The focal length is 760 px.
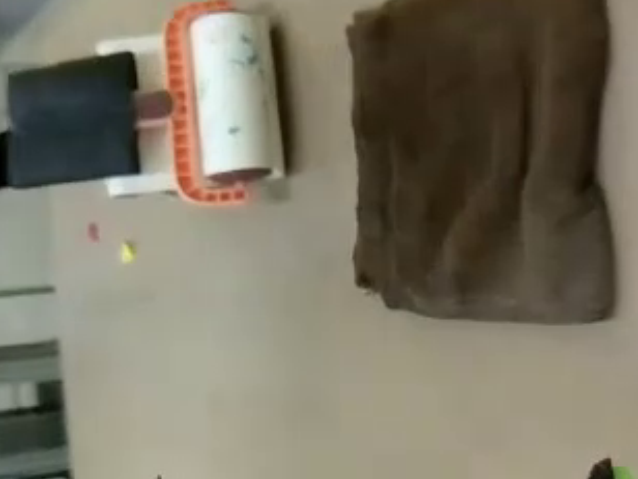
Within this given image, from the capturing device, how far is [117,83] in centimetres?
45.2

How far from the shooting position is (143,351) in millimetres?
653

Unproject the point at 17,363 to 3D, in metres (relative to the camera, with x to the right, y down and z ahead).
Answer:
(-0.873, 0.361, 2.058)

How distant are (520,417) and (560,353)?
39 mm

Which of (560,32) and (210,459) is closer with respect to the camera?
(560,32)

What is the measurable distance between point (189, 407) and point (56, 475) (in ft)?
5.161

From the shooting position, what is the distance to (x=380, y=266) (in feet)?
1.329

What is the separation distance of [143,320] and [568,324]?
42.2cm

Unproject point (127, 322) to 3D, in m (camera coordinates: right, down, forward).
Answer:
(-0.176, 0.076, 0.677)

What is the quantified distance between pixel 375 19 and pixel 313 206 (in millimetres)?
124

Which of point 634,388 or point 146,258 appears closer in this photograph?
point 634,388

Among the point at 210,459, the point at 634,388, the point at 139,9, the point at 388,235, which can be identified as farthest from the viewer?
the point at 139,9

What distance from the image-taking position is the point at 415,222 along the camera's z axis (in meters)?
0.380

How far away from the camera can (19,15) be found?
134.42 inches

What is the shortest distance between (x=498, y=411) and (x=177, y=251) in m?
0.326

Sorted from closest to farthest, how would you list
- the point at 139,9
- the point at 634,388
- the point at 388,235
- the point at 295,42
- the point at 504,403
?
the point at 634,388, the point at 504,403, the point at 388,235, the point at 295,42, the point at 139,9

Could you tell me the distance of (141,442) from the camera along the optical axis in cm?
66.5

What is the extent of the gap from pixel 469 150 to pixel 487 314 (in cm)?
7.8

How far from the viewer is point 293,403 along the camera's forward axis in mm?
483

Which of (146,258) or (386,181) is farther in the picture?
(146,258)

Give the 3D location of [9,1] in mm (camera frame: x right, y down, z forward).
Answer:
(-1559, -1245, 3529)

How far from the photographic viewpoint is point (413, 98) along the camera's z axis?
381 mm

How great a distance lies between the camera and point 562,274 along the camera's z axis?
0.316 meters
